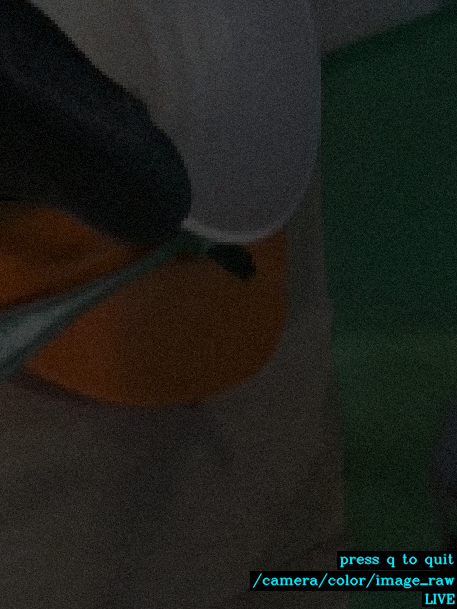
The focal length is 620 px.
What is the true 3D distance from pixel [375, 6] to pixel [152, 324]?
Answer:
Around 21.5 centimetres.
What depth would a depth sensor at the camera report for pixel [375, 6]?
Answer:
Around 34.8 centimetres.
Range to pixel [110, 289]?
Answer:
Around 23.2 centimetres.
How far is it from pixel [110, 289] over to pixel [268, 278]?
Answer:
Around 13.5 centimetres.
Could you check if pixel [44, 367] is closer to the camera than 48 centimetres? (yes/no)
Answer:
Yes.
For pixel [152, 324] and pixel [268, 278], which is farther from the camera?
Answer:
Pixel [268, 278].
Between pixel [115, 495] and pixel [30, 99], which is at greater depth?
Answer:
Pixel [115, 495].
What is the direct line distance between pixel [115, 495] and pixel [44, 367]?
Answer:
Around 7.9 centimetres.
